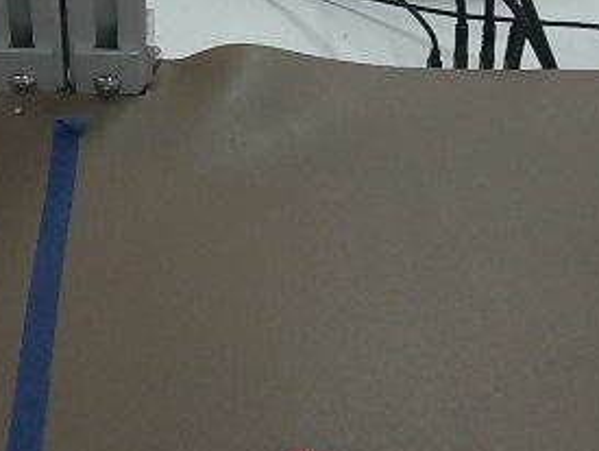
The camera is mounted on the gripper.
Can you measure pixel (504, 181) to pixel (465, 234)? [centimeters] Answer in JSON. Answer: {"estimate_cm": 4}
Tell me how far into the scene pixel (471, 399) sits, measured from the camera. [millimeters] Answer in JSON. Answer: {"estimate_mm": 337}
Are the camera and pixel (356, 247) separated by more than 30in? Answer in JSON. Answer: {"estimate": false}
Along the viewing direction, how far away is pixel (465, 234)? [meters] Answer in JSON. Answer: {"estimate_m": 0.39}
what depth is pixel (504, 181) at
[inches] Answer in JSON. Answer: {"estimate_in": 16}
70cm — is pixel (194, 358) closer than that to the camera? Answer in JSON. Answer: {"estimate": true}
